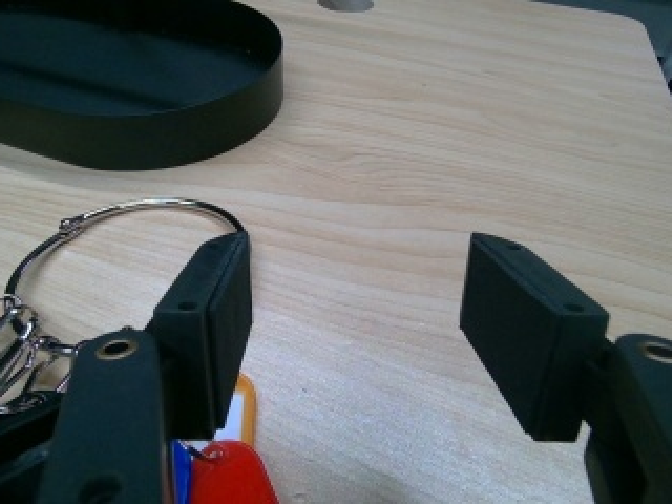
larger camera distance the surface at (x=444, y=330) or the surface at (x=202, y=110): The surface at (x=202, y=110).
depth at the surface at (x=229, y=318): 8.5 centimeters.
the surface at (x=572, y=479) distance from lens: 13.5 centimeters.
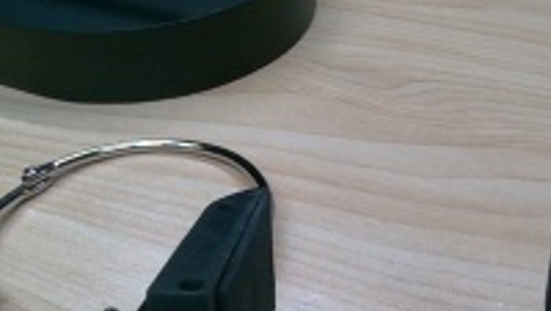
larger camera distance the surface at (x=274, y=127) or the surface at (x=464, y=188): The surface at (x=274, y=127).
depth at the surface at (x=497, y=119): 21.6 centimeters.
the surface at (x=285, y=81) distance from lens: 24.0 centimeters.
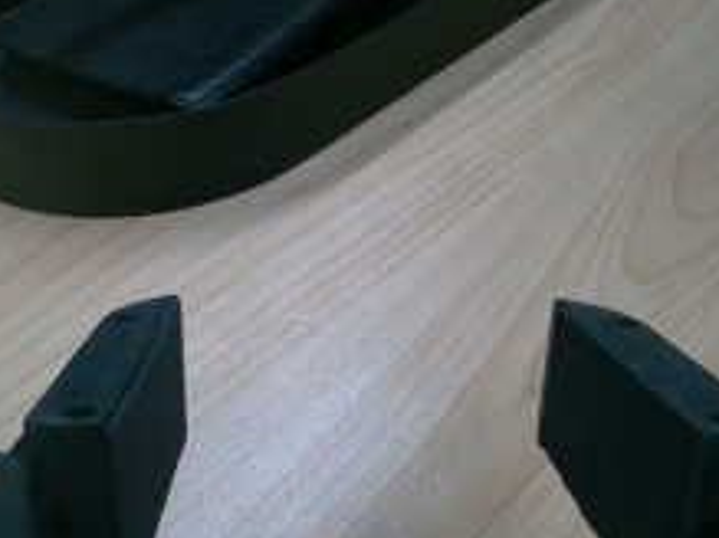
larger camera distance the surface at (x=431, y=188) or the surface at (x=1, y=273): The surface at (x=431, y=188).
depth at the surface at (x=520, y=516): 13.8 centimeters.
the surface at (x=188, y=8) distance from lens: 23.3 centimeters.
